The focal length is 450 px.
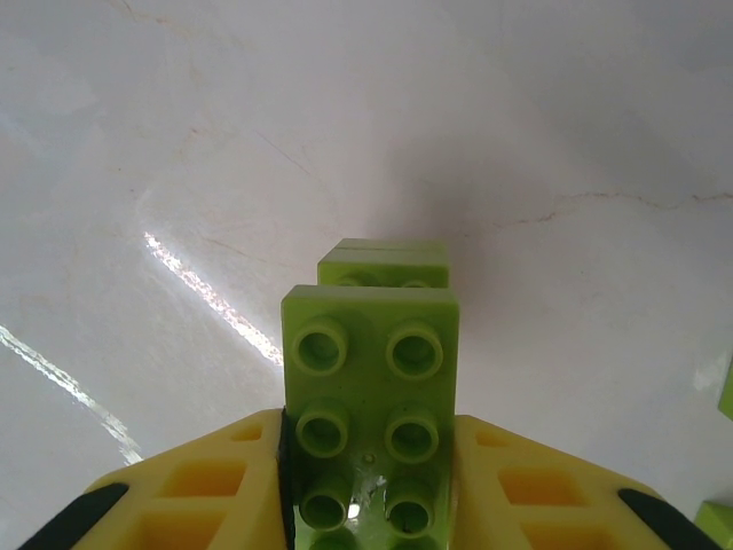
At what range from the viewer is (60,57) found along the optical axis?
18.0 centimetres

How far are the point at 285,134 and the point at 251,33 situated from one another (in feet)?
0.126

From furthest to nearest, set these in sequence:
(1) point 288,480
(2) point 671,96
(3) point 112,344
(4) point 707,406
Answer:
(3) point 112,344, (4) point 707,406, (2) point 671,96, (1) point 288,480

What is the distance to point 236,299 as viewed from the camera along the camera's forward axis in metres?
0.196

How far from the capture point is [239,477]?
0.071 meters

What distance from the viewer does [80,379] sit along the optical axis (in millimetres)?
217

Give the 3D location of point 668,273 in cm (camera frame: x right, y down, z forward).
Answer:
(11.6, -0.1, 17.0)

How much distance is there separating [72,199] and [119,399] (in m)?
0.096

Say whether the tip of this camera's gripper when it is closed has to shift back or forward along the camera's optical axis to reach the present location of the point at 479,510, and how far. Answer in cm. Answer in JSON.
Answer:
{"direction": "back", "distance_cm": 3.5}

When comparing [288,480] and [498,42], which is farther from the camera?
[498,42]

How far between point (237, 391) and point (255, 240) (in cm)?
7.2

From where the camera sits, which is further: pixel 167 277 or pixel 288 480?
pixel 167 277

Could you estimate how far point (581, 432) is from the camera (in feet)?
0.623

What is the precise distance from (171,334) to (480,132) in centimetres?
15.8

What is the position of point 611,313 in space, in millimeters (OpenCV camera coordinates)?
(97, 15, 176)

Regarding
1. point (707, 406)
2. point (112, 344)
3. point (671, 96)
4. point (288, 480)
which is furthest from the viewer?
point (112, 344)

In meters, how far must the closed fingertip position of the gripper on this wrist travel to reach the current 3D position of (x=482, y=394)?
0.111

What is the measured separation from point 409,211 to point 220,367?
11.0cm

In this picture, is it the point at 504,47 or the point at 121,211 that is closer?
the point at 504,47

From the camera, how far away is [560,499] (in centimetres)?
6.6

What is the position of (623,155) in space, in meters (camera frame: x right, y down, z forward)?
(0.094, -0.044, 0.162)

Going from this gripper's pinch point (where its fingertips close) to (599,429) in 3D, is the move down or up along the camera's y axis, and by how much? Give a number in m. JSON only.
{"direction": "down", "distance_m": 0.031}

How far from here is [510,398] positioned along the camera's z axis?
190 millimetres

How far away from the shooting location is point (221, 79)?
0.174 metres

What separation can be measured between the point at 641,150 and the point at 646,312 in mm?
62

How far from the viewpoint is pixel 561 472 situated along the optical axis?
0.068 m

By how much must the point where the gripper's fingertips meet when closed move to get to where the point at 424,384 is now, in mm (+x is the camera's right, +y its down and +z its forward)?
(9, -14, -15)
